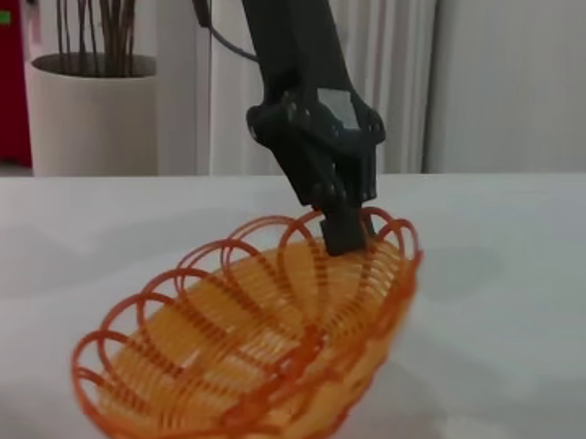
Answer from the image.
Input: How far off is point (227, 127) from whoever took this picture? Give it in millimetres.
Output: 1865
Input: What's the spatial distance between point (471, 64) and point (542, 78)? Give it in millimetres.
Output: 271
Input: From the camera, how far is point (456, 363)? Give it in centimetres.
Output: 53.2
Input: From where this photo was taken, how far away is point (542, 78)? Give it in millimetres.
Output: 1139
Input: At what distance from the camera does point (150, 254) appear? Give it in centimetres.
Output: 67.9
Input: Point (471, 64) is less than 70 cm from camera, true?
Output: no
